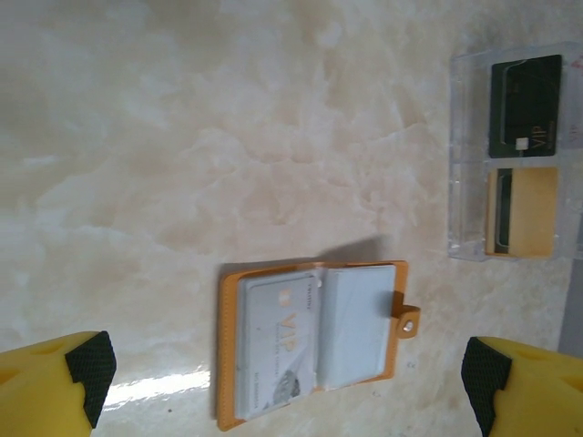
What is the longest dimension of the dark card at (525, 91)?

8.6cm.

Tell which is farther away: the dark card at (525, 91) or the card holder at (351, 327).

The dark card.

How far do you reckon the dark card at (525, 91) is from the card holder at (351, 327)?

26.6cm.

